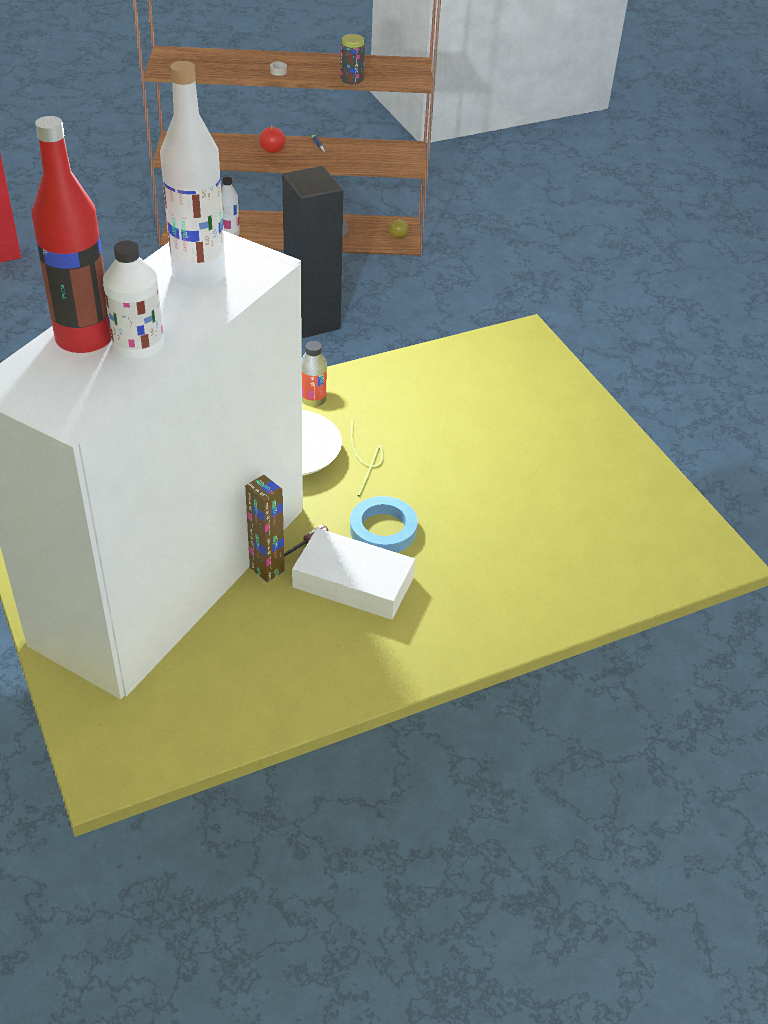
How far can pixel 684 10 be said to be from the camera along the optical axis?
5.31 meters

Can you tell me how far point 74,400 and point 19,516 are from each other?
0.21 meters

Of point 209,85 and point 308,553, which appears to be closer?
point 308,553

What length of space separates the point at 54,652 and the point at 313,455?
609mm

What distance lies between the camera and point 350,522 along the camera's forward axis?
6.662 feet

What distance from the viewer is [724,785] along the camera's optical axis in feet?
8.12

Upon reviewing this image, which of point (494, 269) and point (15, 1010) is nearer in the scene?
point (15, 1010)

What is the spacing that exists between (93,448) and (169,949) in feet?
3.72

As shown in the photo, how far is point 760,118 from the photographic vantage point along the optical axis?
460.2 cm

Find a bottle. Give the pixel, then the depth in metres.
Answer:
(192, 188), 1.564 metres

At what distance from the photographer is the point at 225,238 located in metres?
1.76

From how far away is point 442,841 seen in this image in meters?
2.36

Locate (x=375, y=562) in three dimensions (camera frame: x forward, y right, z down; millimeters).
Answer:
(1938, -14, 82)

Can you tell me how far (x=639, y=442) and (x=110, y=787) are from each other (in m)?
1.15

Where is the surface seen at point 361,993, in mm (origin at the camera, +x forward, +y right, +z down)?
(2137, -40, 859)

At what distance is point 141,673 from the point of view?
1800 mm

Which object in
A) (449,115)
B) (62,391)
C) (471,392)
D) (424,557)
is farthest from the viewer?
(449,115)

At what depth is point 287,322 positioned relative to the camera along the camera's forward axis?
176.2 cm
